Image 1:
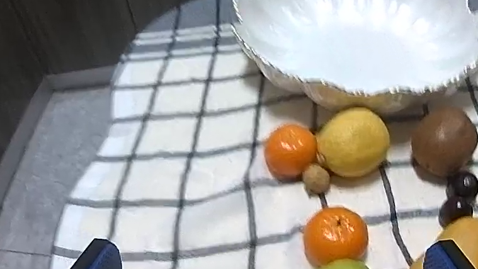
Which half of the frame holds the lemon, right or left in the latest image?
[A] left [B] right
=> [B]
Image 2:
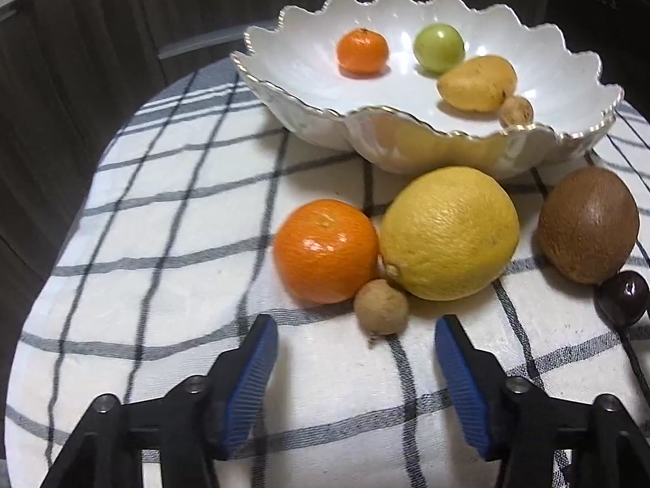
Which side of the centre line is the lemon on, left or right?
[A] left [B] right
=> [B]
